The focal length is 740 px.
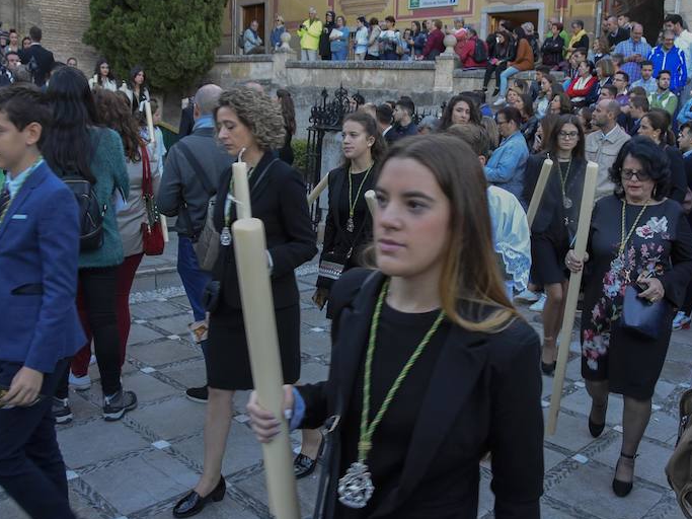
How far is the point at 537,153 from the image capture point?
20.8ft

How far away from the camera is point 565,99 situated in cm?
862

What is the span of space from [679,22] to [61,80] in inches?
519

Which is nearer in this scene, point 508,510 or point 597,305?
point 508,510

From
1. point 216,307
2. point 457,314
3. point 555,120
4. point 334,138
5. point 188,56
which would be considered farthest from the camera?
point 188,56

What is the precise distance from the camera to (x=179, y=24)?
2269 centimetres

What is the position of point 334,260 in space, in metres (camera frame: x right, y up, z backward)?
(-0.07, 0.00, -4.50)

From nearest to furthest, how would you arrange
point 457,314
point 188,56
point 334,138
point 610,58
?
point 457,314 → point 334,138 → point 610,58 → point 188,56

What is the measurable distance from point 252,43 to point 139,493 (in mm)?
23212

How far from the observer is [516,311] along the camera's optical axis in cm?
174

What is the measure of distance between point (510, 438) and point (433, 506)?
0.77ft

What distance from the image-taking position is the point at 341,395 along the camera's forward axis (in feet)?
5.55

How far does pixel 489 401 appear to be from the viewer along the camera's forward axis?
64.8 inches

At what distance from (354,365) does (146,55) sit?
75.8ft

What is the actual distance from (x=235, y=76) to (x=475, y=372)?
23.3m

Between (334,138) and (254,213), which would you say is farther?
(334,138)

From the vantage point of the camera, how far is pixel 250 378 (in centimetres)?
338

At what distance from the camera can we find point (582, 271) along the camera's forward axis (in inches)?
151

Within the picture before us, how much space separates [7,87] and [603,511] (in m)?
3.31

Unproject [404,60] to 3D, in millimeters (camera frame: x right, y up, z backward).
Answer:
(1622, 5490, -20371)

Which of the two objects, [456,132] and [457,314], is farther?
[456,132]

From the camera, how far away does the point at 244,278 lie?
1.31 meters

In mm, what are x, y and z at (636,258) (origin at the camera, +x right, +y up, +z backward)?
(1494, 3, -3786)
